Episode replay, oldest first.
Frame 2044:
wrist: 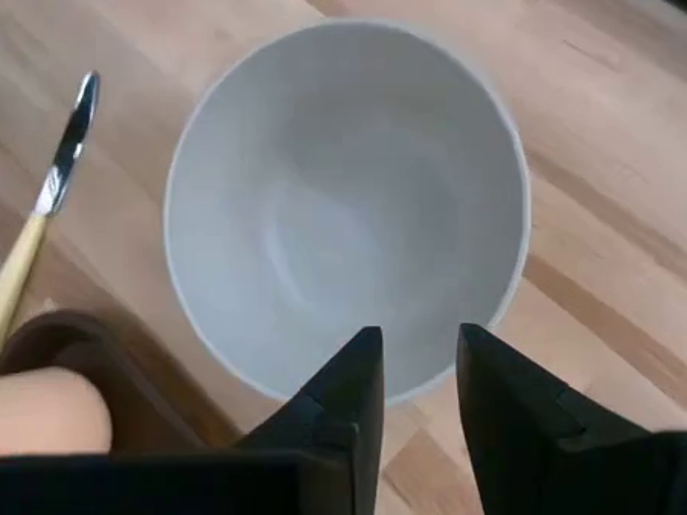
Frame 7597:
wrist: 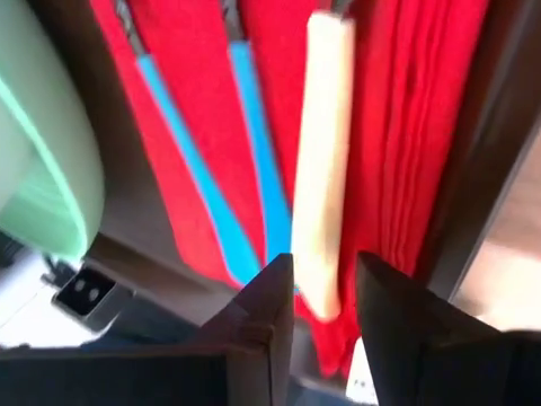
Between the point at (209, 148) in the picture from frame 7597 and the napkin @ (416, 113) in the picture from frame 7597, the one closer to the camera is the napkin @ (416, 113) in the picture from frame 7597.
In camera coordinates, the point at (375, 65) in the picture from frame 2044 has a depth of 0.228 m.
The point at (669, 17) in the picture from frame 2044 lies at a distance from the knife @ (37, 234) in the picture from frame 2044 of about 0.406 m.
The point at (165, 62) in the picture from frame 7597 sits 0.114 m from the camera.
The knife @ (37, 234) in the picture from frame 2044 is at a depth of 0.360 m.
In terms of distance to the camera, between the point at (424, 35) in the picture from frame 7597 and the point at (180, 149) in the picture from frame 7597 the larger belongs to the point at (180, 149) in the picture from frame 7597.
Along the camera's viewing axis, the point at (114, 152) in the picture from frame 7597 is 0.181 m out.
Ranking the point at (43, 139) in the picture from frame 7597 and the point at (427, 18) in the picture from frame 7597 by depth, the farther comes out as the point at (43, 139) in the picture from frame 7597.
